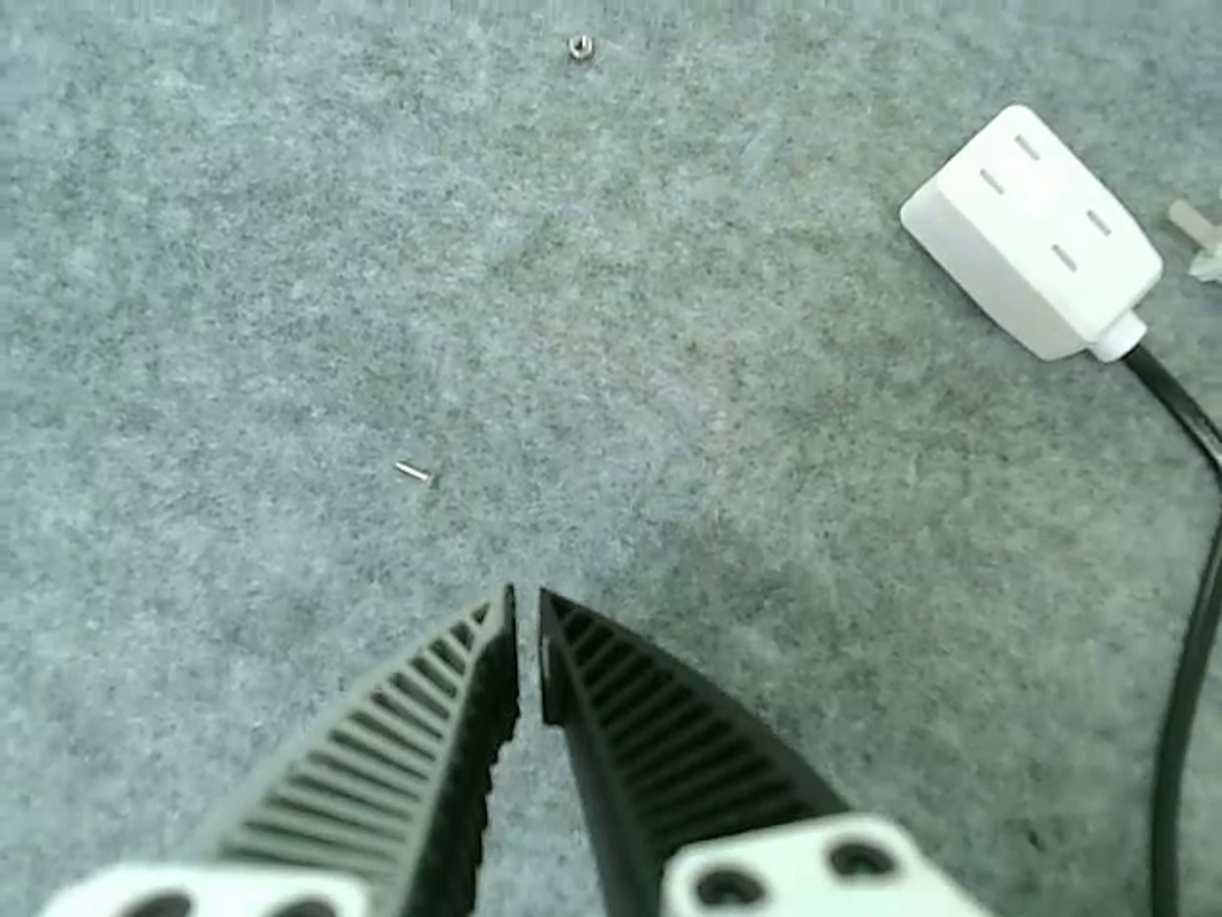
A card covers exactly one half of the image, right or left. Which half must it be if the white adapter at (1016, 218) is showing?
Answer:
left
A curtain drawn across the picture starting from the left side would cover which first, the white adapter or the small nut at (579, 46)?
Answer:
the small nut
